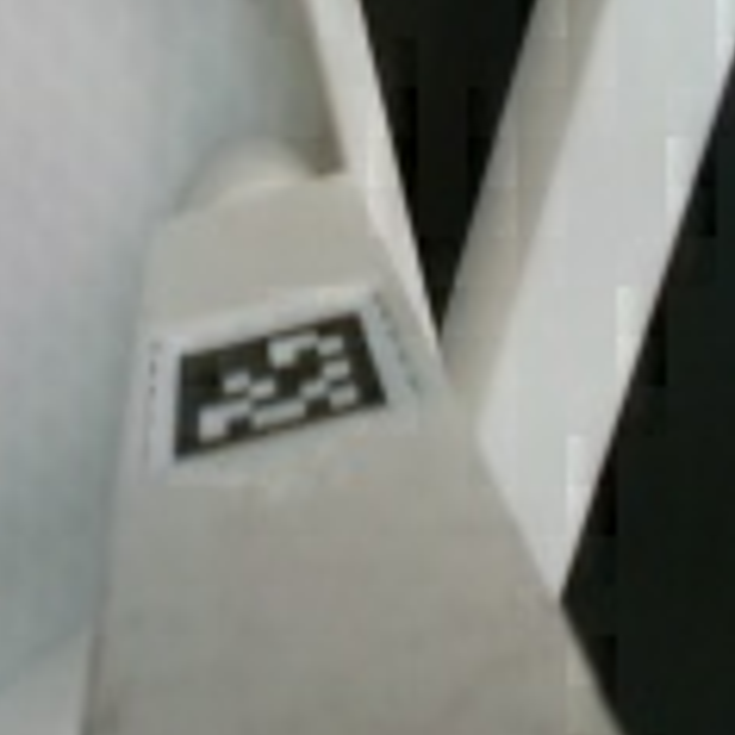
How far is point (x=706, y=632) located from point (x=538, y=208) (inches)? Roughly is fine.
3 inches
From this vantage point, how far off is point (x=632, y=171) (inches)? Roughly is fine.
6 inches
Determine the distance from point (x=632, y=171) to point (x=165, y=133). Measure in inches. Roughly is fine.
3 inches
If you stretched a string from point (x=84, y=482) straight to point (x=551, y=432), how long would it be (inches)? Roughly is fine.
3 inches
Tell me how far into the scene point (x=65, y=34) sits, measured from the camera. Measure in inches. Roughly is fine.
6 inches
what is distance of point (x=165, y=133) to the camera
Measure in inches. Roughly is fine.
7 inches
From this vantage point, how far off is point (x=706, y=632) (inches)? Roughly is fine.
8 inches
